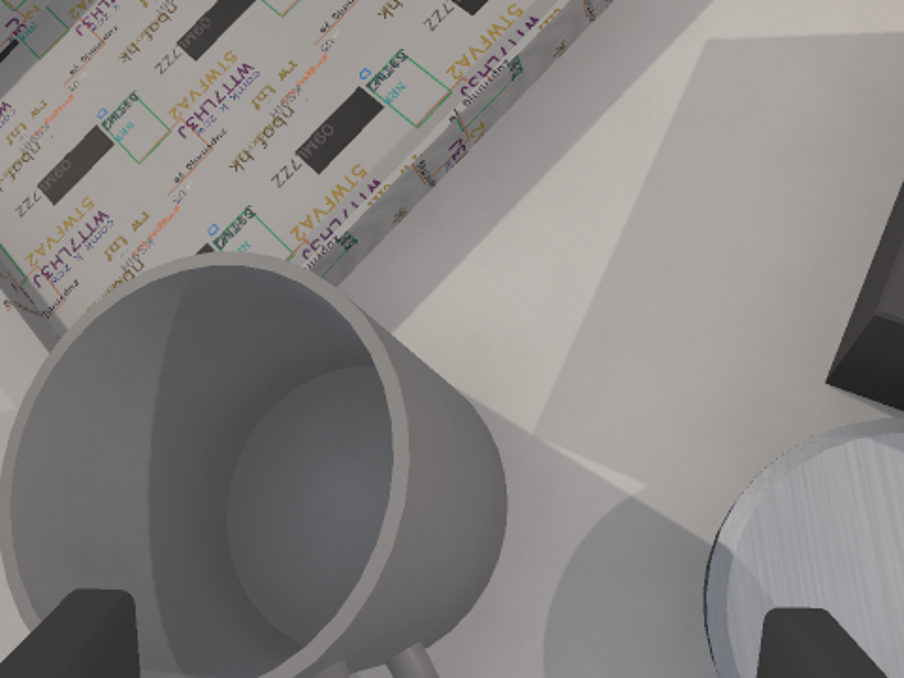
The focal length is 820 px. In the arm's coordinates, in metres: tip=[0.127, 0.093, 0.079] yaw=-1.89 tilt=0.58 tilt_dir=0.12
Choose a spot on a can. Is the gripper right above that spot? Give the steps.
Can: pixel (895, 550)
Where the gripper would land: (574, 618)
Offset right in the picture ≈ 0.070 m
Offset up in the picture ≈ 0.018 m
Picture right, in the arm's axes = (cos(yaw), sin(yaw)) = (cos(-1.89), sin(-1.89)) = (-0.314, -0.949)
Picture up, in the arm's axes = (-sin(yaw), cos(yaw)) = (0.949, -0.314)
Move = offset right · picture right + offset up · picture up = 0.070 · (-0.314, -0.949) + 0.018 · (0.949, -0.314) = (-0.005, -0.072) m
Goal = tip + move = (0.127, 0.093) + (-0.005, -0.072) = (0.122, 0.021) m
Distance to move = √((-0.005)² + (-0.072)²) = 0.072 m
Lined up (within 0.02 m)? 0.072 ≥ 0.02, so no
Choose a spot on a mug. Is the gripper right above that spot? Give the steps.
Mug: pixel (251, 477)
Where the gripper would land: (574, 618)
Offset right in the picture ≈ -0.095 m
Offset up in the picture ≈ 0.036 m
Picture right, in the arm's axes = (cos(yaw), sin(yaw)) = (cos(-1.89), sin(-1.89)) = (-0.314, -0.949)
Picture up, in the arm's axes = (-sin(yaw), cos(yaw)) = (0.949, -0.314)
Move = offset right · picture right + offset up · picture up = -0.095 · (-0.314, -0.949) + 0.036 · (0.949, -0.314) = (0.064, 0.079) m
Goal = tip + move = (0.127, 0.093) + (0.064, 0.079) = (0.191, 0.172) m
Distance to move = √(0.064² + 0.079²) = 0.102 m
Lined up (within 0.02 m)? 0.102 ≥ 0.02, so no
